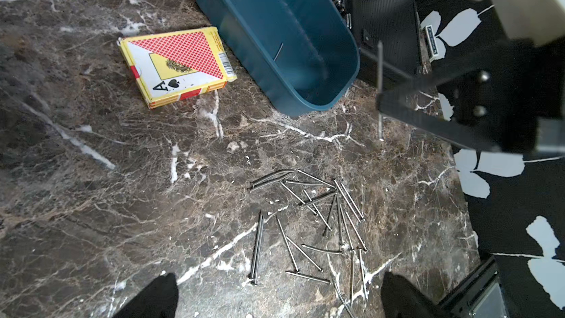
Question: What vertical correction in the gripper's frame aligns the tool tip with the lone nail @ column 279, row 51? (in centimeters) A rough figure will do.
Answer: up: 6 centimeters

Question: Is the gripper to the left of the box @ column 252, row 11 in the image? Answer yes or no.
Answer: no

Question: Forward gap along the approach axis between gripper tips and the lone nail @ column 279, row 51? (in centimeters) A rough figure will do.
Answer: roughly 32 centimeters

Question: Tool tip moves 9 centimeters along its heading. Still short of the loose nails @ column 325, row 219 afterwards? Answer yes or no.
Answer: yes

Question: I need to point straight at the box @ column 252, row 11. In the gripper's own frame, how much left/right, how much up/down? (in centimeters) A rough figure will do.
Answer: left: 4 centimeters, then up: 11 centimeters

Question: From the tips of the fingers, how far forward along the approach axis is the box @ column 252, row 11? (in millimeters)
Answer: roughly 329 millimeters

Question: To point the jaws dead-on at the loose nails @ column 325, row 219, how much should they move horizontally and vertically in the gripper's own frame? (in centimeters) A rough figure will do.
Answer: right: 7 centimeters, then down: 15 centimeters

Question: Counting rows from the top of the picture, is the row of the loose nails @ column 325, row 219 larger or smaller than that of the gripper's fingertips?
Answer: smaller

